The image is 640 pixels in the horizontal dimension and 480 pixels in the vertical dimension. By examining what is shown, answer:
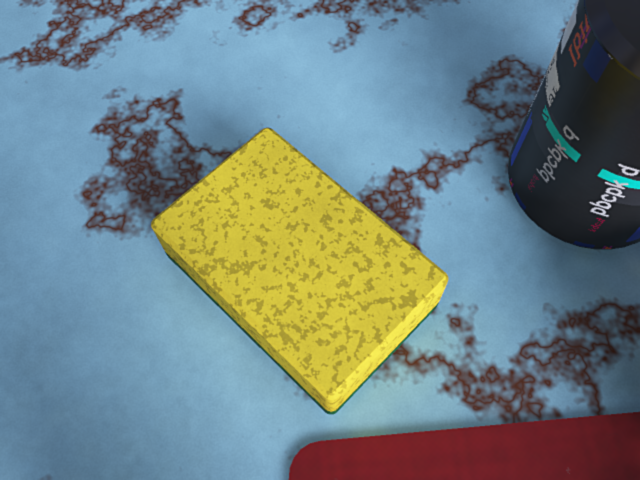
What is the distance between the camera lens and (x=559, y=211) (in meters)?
0.271

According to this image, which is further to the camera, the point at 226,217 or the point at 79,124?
the point at 79,124

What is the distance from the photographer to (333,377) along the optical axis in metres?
0.235

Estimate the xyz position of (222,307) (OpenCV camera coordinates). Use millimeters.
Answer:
(-40, 28, 270)

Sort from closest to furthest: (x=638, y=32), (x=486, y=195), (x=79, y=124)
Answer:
(x=638, y=32)
(x=486, y=195)
(x=79, y=124)

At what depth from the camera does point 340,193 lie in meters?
0.267

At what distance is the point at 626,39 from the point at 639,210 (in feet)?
0.258

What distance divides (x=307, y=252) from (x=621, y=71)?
0.126 metres

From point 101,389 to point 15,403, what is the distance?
0.034 m

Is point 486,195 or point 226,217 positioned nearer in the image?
point 226,217

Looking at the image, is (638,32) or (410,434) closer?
(638,32)

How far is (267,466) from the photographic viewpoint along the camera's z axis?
0.251m

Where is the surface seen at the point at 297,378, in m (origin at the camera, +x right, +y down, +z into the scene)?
(-0.009, 0.053, 0.251)

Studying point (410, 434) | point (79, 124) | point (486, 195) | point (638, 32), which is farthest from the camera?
point (79, 124)

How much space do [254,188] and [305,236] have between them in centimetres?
3.1

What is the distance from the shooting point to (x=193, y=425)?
25.8 cm

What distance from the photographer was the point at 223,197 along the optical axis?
0.877 feet

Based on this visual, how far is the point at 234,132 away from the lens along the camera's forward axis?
0.318 m

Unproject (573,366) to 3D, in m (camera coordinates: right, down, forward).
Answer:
(0.104, 0.052, 0.266)

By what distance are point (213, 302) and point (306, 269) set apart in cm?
5.1

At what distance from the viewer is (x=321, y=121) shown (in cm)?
32.1

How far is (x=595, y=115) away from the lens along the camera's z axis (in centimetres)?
22.1

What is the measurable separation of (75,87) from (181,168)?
3.00 inches
